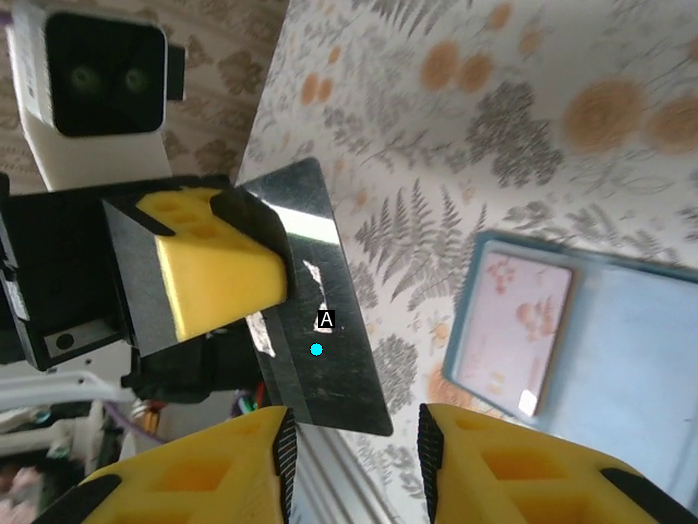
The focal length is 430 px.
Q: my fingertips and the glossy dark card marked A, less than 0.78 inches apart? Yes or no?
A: No
